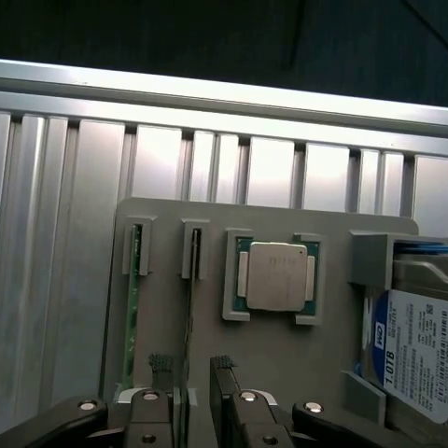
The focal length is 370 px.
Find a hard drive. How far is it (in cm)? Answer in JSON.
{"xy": [418, 322], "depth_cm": 18.9}
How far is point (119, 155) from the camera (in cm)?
25.4
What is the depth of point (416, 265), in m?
0.194
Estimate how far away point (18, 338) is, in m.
0.247
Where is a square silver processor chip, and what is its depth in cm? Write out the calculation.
Position in the image: (277, 268)
Edges: (275, 311), (279, 243)
Apparent size = √((279 - 275)² + (311 - 243)²) = 68 px
Actual size ≈ 4.3 cm
Depth = focal length × actual size / apparent size = 370 × 4.3 / 68 = 23.4 cm
